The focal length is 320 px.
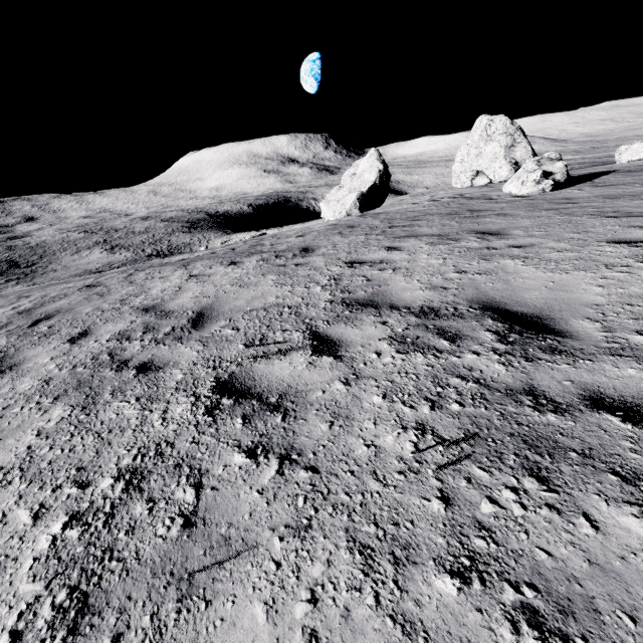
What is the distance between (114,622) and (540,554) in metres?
1.81

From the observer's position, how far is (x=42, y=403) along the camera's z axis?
320 centimetres

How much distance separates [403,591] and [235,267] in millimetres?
7394

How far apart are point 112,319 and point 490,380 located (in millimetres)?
5864

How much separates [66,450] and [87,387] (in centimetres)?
108

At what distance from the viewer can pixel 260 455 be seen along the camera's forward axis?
209 centimetres

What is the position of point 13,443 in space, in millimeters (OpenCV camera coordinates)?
(-2540, 1007, 2652)

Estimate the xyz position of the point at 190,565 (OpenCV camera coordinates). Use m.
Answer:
(-0.62, 1.15, 1.52)

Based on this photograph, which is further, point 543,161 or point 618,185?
point 543,161

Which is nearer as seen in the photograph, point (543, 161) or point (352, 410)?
point (352, 410)

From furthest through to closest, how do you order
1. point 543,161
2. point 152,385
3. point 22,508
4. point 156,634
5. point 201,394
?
point 543,161, point 152,385, point 201,394, point 22,508, point 156,634

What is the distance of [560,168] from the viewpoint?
11.9 m

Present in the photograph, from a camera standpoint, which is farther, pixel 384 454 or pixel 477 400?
pixel 477 400

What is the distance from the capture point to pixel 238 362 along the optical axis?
335cm

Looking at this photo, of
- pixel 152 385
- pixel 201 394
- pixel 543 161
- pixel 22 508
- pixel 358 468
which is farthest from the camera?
pixel 543 161

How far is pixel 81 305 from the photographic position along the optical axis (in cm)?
708

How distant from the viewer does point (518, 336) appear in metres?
2.93

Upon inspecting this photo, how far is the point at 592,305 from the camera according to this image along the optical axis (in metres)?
3.21

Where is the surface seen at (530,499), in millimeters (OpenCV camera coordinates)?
(1009, 859, 1548)

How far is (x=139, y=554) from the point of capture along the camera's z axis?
63.4 inches

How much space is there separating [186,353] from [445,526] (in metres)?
3.20

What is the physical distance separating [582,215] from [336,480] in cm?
807

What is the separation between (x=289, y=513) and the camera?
168 cm
